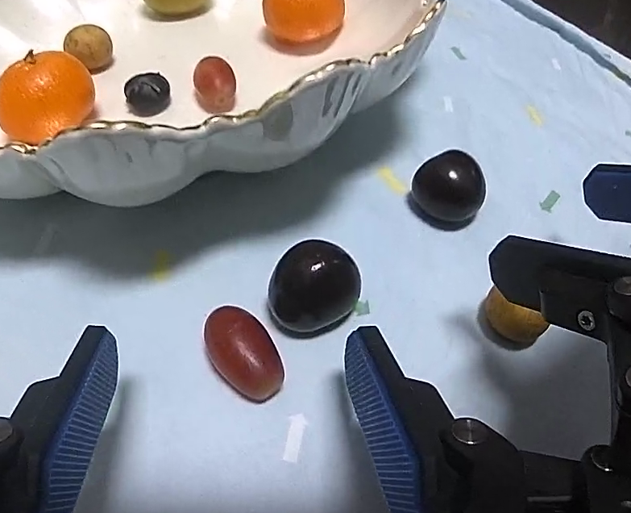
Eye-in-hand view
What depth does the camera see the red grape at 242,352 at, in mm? roughly 134 millimetres
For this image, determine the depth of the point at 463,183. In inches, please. roughly 6.8 inches
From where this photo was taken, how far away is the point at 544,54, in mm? roughly 267 millimetres
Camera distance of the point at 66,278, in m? roughly 0.158 metres
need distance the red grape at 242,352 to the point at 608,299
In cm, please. roughly 9.3 centimetres
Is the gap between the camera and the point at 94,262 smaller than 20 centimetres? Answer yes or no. yes
